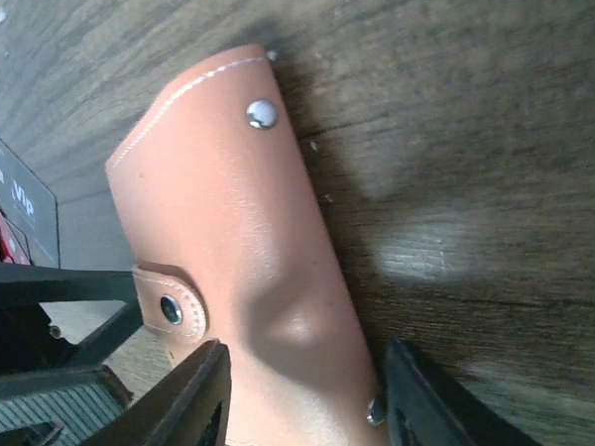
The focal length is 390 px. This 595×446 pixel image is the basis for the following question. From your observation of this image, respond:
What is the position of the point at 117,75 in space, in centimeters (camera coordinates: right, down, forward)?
(-6.5, -5.3, 13.9)

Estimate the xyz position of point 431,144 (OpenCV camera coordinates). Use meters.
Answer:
(0.027, -0.016, 0.077)

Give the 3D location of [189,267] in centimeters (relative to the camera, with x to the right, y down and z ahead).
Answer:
(-2.9, 1.2, 10.5)

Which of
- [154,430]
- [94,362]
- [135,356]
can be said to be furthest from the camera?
[135,356]

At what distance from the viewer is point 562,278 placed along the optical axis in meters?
0.069

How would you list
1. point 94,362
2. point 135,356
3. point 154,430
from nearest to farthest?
point 154,430
point 94,362
point 135,356

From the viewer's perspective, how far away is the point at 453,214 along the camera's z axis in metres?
0.078

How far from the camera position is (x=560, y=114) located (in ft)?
0.206

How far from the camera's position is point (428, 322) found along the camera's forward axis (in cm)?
8.9

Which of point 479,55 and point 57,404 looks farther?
point 57,404

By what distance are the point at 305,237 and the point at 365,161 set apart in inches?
0.86

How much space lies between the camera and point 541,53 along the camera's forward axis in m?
0.062

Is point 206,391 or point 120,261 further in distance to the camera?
point 120,261

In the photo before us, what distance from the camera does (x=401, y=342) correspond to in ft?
0.292

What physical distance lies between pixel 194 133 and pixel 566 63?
0.235ft

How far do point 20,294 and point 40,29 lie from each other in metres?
0.112

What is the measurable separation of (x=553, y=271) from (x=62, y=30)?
0.607ft

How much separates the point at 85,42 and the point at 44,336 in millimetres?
121

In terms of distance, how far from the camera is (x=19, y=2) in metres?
0.170

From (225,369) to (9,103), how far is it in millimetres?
207

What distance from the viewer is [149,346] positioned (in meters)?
0.185

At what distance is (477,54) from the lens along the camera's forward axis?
68 mm

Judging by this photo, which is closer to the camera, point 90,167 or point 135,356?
point 90,167
